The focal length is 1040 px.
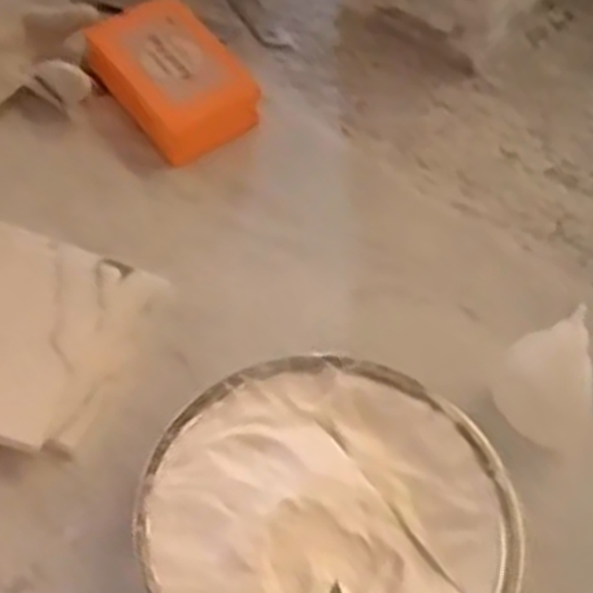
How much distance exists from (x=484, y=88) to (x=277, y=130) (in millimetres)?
131

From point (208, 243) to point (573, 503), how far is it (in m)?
0.22

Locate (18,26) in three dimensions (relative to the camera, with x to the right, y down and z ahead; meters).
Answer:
(-0.164, -0.159, 0.605)

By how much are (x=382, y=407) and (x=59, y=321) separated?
0.16m

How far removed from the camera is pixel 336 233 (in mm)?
550

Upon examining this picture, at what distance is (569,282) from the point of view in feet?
1.81

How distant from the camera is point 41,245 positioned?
0.52 metres

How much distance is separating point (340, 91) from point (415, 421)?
0.25 metres

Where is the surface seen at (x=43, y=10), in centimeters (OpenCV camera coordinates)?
(-15.2, -17.2, 61.9)

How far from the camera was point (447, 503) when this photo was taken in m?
0.44

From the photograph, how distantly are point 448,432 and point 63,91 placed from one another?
284mm

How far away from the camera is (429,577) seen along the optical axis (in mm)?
418

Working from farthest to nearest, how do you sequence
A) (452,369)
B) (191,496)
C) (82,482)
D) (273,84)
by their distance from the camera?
(273,84), (452,369), (82,482), (191,496)

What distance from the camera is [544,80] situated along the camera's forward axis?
0.63m

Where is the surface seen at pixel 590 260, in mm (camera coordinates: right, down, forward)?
(156, -19, 567)

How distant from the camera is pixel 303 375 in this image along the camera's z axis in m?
0.46

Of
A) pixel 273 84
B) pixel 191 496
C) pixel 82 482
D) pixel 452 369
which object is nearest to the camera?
pixel 191 496

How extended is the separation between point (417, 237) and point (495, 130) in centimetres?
10.1

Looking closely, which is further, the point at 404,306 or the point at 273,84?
the point at 273,84

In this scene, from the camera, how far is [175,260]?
53.3cm

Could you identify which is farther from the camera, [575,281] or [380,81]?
[380,81]

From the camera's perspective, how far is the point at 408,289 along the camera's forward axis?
0.54 m

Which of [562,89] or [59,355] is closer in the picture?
[59,355]
